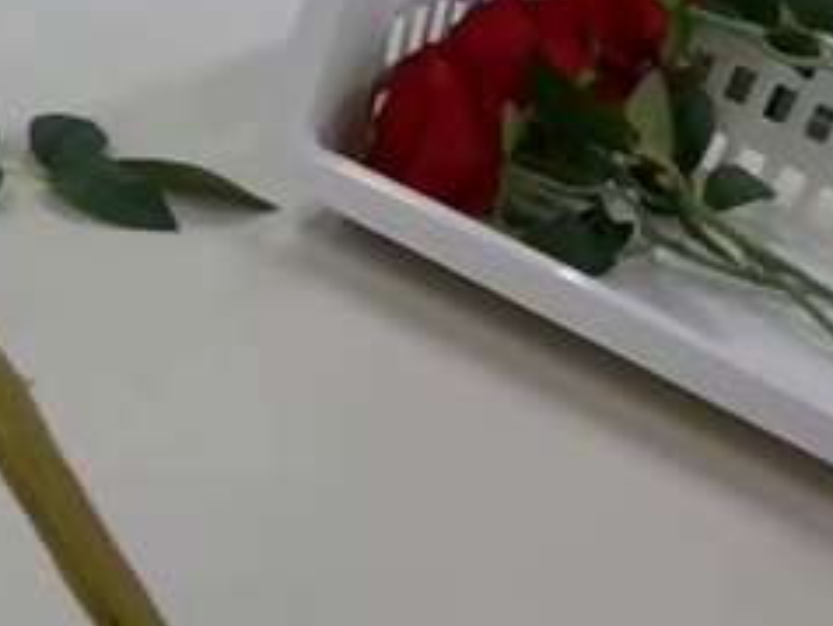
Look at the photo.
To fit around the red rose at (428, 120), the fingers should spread 5.9 centimetres.
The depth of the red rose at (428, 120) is 60.4 centimetres.
